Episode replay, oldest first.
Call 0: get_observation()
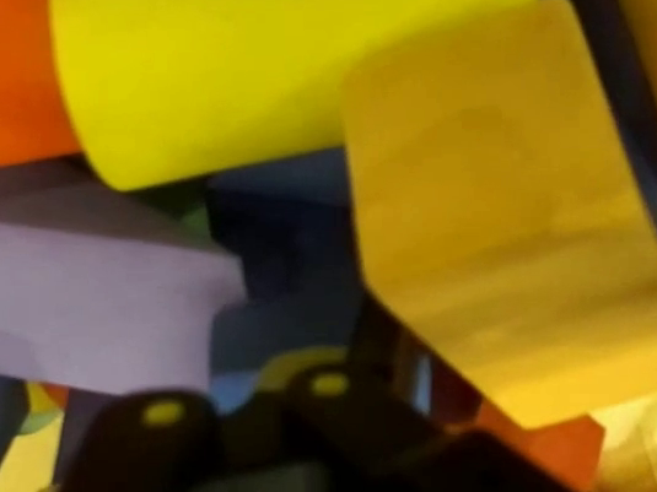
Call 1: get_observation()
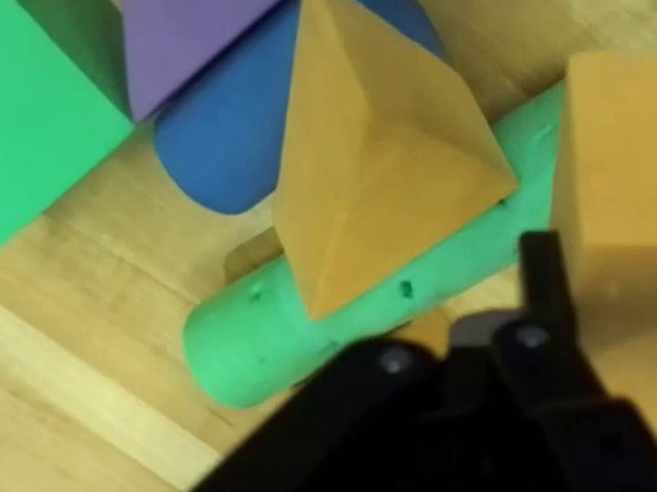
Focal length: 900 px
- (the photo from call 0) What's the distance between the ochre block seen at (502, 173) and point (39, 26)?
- approx 0.094m
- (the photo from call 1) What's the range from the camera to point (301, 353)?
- Roughly 0.275m from the viewpoint.
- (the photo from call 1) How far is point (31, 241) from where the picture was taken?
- About 0.330m.
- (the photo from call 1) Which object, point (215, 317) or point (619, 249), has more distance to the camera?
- Point (215, 317), by depth.
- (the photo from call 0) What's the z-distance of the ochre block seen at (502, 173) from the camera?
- The camera is 0.121m from the ochre block seen at (502, 173).
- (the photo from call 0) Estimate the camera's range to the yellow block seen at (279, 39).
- The depth is 0.140m.
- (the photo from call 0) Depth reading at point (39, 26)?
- 0.171m.
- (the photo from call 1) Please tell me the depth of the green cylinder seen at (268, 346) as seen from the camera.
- That's 0.277m.
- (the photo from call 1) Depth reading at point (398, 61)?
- Its depth is about 0.199m.
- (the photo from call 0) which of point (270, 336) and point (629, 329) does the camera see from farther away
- Point (270, 336) is further.
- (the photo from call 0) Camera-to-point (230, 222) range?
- Maybe 0.182m.
